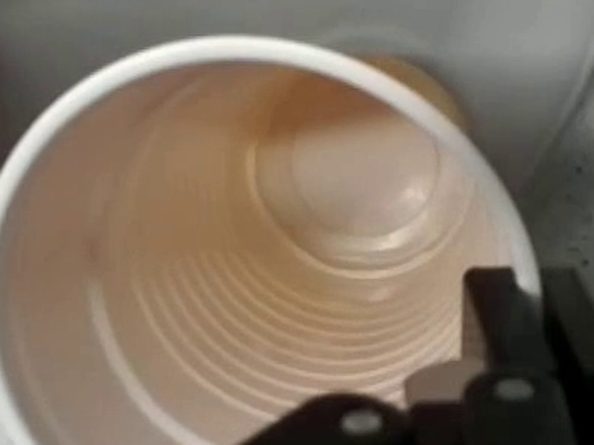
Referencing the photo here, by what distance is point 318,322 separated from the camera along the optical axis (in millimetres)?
245

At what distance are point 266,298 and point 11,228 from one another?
79 millimetres

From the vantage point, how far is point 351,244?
274 mm

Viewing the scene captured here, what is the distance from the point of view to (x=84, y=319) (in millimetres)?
196

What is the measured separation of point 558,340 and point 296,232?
0.13 meters

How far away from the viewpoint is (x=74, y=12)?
0.28 m

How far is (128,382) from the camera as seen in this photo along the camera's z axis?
200mm

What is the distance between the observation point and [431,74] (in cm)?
27.8

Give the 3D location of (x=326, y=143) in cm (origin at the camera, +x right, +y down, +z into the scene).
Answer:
(0.7, -1.9, 27.0)

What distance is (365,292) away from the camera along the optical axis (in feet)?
0.85

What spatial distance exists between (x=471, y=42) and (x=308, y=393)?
104mm

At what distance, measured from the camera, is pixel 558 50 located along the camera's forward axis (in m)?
0.27

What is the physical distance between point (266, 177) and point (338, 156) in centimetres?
1.9

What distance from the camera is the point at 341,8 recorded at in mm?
275

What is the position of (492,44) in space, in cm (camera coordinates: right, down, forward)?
(4.9, -4.5, 27.4)

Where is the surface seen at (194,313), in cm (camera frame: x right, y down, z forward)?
(-2.1, 1.9, 22.3)
